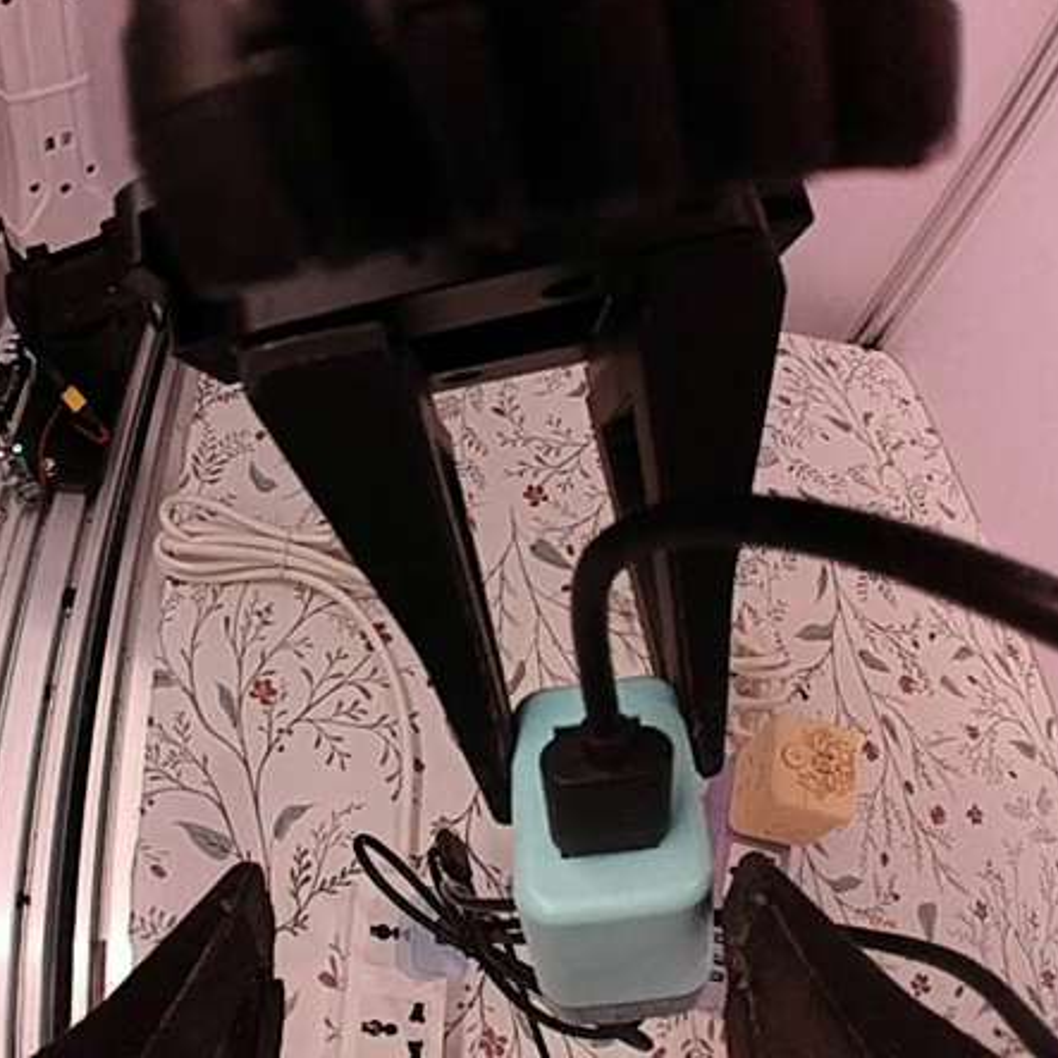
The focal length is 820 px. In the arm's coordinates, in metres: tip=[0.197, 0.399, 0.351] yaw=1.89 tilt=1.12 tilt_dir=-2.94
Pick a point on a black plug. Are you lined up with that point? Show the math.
Black plug: pixel (605, 777)
Going straight down, the gripper lands at: (497, 899)
Error right in the image ≈ 0.009 m
Error up in the image ≈ 0.011 m
Image right, in the arm's axes = (cos(yaw), sin(yaw)) = (cos(1.89), sin(1.89)) = (-0.314, 0.949)
Image up, in the arm's axes = (-sin(yaw), cos(yaw)) = (-0.949, -0.314)
Move = error right × image right + error up × image up = 0.009 × (-0.314, 0.949) + 0.011 × (-0.949, -0.314) = (-0.013, 0.005) m
Target = tip + move = (0.197, 0.399) + (-0.013, 0.005) = (0.184, 0.404) m
Distance to move = √((-0.013)² + 0.005²) = 0.014 m
Lined up (within 0.02 m)? 0.014 < 0.02, so yes
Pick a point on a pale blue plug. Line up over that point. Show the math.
Pale blue plug: pixel (614, 925)
Going straight down, the gripper lands at: (497, 899)
Error right in the image ≈ 0.015 m
Error up in the image ≈ -0.004 m
Image right, in the arm's axes = (cos(yaw), sin(yaw)) = (cos(1.89), sin(1.89)) = (-0.314, 0.949)
Image up, in the arm's axes = (-sin(yaw), cos(yaw)) = (-0.949, -0.314)
Move = error right × image right + error up × image up = 0.015 × (-0.314, 0.949) + (-0.004) × (-0.949, -0.314) = (-0.001, 0.015) m
Target = tip + move = (0.197, 0.399) + (-0.001, 0.015) = (0.196, 0.414) m
Distance to move = √((-0.001)² + 0.015²) = 0.015 m
Lined up already (within 0.02 m)? 0.015 < 0.02, so yes
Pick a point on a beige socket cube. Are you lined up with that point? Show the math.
Beige socket cube: pixel (796, 777)
Going straight down, the gripper lands at: (497, 899)
Error right in the image ≈ 0.226 m
Error up in the image ≈ 0.103 m
Image right, in the arm's axes = (cos(yaw), sin(yaw)) = (cos(1.89), sin(1.89)) = (-0.314, 0.949)
Image up, in the arm's axes = (-sin(yaw), cos(yaw)) = (-0.949, -0.314)
Move = error right × image right + error up × image up = 0.226 × (-0.314, 0.949) + 0.103 × (-0.949, -0.314) = (-0.169, 0.182) m
Target = tip + move = (0.197, 0.399) + (-0.169, 0.182) = (0.028, 0.581) m
Distance to move = √((-0.169)² + 0.182²) = 0.248 m
Lined up (within 0.02 m)? 0.248 ≥ 0.02, so no
